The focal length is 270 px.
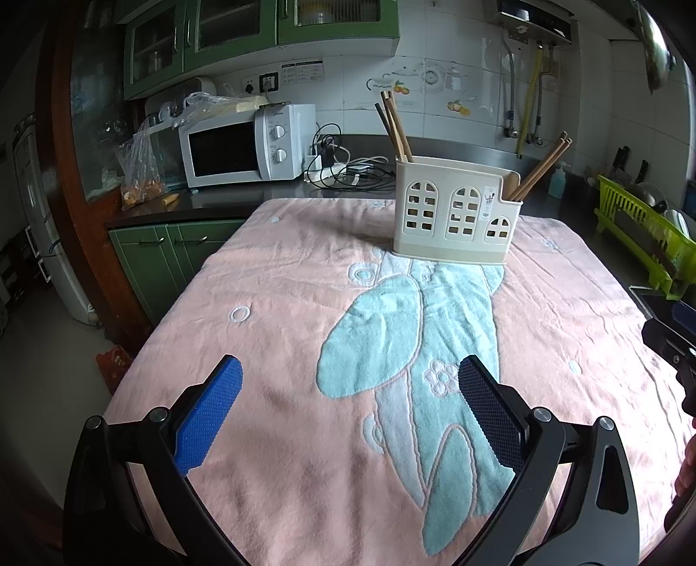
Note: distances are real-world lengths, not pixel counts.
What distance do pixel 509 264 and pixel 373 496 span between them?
385 mm

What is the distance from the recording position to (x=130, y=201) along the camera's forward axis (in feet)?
2.430

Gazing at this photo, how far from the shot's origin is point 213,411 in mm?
81

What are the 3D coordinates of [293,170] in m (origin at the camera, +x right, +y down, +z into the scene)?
(-0.175, -0.339, 0.757)

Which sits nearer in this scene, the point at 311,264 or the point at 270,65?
the point at 311,264

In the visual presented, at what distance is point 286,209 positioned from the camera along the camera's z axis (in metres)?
0.557

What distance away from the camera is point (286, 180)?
0.813 metres

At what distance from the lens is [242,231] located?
0.476 m

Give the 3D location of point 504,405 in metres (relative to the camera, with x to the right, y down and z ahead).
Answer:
(0.051, 0.041, 0.071)

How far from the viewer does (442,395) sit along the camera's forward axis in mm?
217

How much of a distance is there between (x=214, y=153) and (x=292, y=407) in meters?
0.857

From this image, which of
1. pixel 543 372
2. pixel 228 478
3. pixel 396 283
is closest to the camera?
pixel 228 478

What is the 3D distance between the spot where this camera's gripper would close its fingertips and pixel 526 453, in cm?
9.4

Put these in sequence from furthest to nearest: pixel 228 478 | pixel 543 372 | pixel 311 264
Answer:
1. pixel 311 264
2. pixel 543 372
3. pixel 228 478

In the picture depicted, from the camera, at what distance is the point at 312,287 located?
33.6cm

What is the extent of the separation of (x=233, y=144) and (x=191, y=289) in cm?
60.4

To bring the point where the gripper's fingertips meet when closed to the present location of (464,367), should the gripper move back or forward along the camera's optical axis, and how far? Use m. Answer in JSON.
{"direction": "back", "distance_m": 0.025}

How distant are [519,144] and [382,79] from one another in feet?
2.120

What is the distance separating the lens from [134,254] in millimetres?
785

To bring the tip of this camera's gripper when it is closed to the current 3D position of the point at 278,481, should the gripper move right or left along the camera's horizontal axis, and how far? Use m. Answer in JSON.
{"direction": "left", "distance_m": 0.054}

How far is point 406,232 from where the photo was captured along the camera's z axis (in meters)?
0.378

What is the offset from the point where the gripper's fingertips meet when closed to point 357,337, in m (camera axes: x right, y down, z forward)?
(0.007, 0.023, 0.142)

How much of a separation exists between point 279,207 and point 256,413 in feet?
1.547

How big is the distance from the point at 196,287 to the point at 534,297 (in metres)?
0.480

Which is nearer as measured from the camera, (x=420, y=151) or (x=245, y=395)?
(x=245, y=395)

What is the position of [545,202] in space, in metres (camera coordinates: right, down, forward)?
(0.699, -0.283, 0.749)

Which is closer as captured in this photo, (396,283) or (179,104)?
(396,283)
